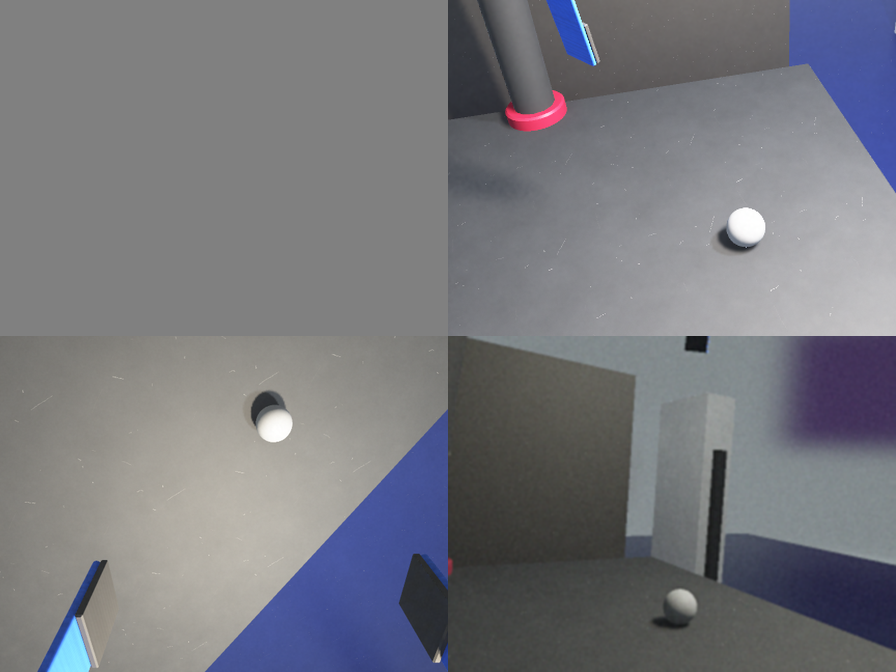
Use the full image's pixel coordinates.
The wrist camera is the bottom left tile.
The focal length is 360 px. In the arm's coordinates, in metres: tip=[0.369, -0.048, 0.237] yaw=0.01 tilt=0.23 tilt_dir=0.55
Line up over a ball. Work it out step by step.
Ball: at (273, 423)
Spot straight below the gripper: (185, 431)
Offset right in the image: about 0.089 m
Offset up in the image: about 0.010 m
Image right, in the arm's axes = (cos(yaw), sin(yaw)) = (cos(0.01), sin(0.01)) = (1.000, 0.010)
Image up, in the arm's axes = (-sin(yaw), cos(yaw)) = (-0.010, 1.000)
Move = offset right * image right + offset up * image up = 0.089 * (1.000, 0.010) + 0.010 * (-0.010, 1.000) = (0.089, 0.011) m
New position = tip + move = (0.369, -0.048) + (0.089, 0.011) = (0.458, -0.037) m
Distance to move = sqrt(0.089^2 + 0.011^2) = 0.090 m
Lined up before the move (within 0.02 m)? 0.090 >= 0.02, so no
